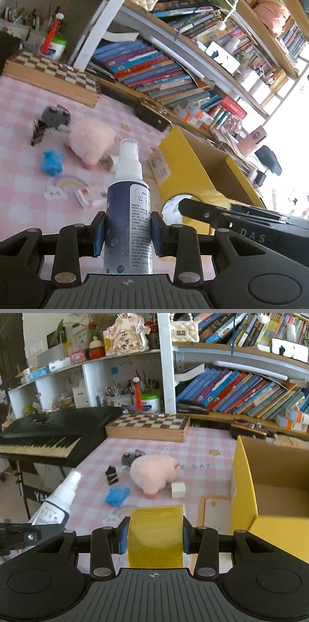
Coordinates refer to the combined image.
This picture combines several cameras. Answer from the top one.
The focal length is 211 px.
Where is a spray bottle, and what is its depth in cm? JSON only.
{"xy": [129, 221], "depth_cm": 12.7}
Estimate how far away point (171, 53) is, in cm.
70.4
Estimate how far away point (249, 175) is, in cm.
85.8
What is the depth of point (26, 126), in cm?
37.4
